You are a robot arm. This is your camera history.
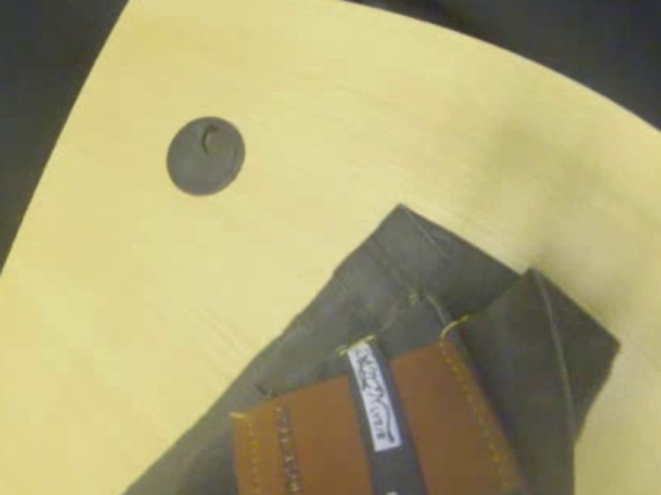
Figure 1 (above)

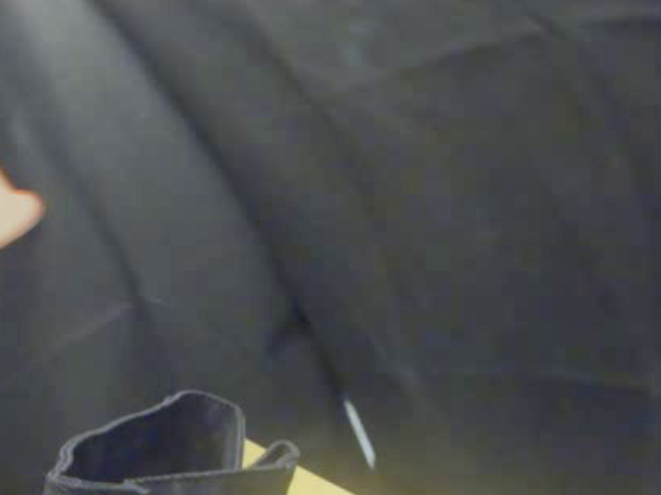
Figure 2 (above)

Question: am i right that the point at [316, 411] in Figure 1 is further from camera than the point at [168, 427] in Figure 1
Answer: no

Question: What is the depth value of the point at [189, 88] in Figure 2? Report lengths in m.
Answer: about 0.687 metres

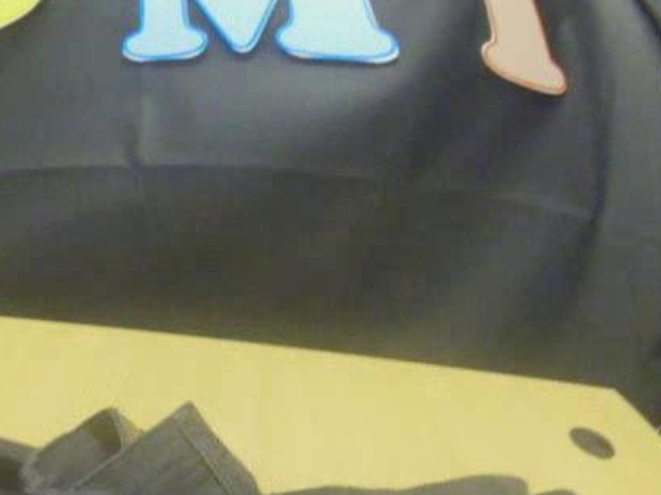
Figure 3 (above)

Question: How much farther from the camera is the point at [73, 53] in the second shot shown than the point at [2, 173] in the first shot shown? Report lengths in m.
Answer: 0.218 metres

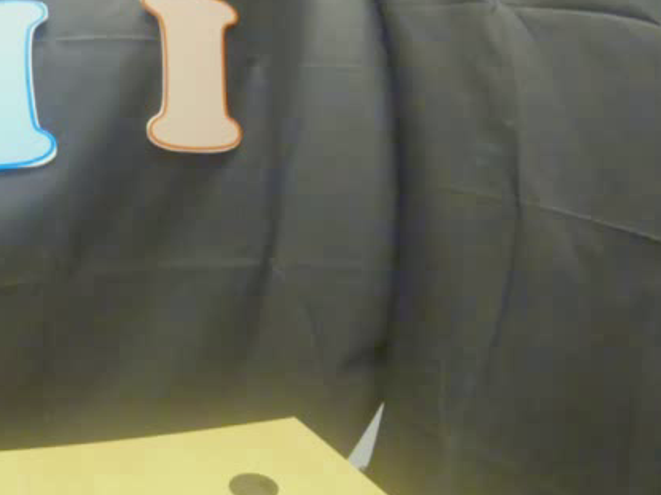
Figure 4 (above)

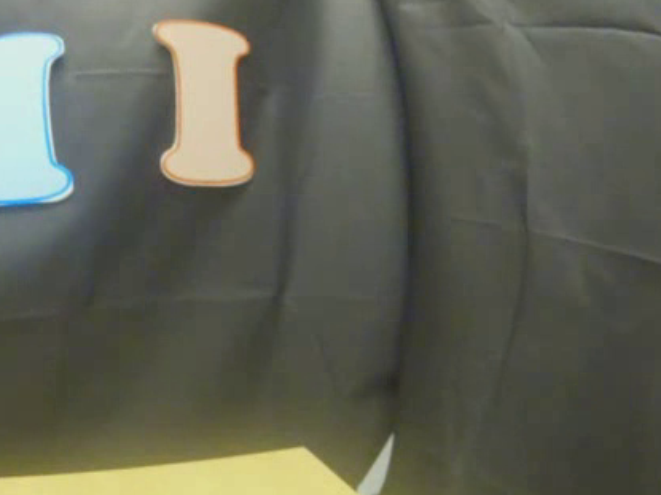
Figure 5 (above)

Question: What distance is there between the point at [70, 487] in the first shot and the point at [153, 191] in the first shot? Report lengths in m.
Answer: about 0.265 metres

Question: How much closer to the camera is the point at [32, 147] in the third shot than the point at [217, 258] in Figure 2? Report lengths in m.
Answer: 0.148 metres

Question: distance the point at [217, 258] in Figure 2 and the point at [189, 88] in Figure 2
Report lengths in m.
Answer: about 0.283 metres

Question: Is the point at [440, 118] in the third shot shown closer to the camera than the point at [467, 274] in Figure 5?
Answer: yes

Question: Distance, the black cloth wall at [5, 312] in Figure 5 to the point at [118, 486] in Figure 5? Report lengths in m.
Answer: about 0.294 metres

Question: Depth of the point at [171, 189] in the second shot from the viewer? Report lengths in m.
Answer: about 0.696 metres

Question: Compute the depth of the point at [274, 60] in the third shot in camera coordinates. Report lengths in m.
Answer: about 0.602 metres

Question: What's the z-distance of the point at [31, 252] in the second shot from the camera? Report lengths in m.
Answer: about 0.597 metres

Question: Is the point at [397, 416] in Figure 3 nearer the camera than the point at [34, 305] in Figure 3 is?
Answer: yes

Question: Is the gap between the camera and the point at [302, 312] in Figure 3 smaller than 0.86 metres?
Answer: yes

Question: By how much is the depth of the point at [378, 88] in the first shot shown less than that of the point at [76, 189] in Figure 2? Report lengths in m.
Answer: 0.357 metres

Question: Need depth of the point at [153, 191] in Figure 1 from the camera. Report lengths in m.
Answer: about 0.333 metres

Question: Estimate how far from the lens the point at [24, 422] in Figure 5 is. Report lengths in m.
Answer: about 0.541 metres

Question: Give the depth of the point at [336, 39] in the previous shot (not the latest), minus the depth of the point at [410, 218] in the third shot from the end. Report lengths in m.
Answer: 0.194 metres

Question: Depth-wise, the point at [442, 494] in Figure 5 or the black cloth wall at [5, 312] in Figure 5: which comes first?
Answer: the black cloth wall at [5, 312] in Figure 5

